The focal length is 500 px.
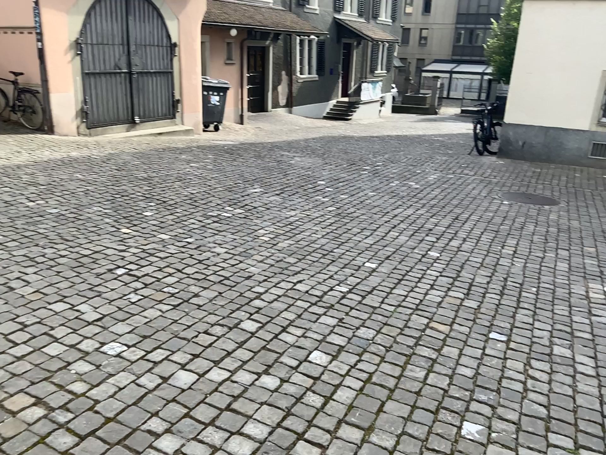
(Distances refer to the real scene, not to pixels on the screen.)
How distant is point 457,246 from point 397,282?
46.5 inches

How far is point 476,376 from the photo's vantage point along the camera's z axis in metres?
2.51

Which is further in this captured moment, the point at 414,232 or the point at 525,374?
the point at 414,232

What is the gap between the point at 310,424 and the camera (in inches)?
82.0

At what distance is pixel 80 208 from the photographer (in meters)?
4.83

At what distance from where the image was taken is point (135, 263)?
3.57m

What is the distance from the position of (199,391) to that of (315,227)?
273 centimetres

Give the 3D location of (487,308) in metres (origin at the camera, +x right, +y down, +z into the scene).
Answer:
(1.25, 0.53, 3.32)

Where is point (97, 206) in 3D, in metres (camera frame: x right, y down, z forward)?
(-1.97, -0.21, 4.95)

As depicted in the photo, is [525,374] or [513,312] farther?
[513,312]

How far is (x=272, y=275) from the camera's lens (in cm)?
356

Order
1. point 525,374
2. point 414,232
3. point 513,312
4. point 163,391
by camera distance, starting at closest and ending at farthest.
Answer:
point 163,391, point 525,374, point 513,312, point 414,232

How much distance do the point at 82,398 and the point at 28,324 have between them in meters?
0.77

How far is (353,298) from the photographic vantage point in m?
3.30

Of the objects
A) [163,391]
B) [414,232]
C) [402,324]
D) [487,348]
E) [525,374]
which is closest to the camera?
[163,391]

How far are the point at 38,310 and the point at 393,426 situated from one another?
2.00 m

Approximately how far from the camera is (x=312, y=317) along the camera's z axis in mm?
2982

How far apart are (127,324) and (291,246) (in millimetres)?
1751

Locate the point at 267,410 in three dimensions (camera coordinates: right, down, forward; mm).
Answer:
(-130, 774, 2146)

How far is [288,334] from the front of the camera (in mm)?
2766

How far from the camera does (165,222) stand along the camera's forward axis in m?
4.56

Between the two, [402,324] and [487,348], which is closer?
[487,348]

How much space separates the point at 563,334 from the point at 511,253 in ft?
5.05
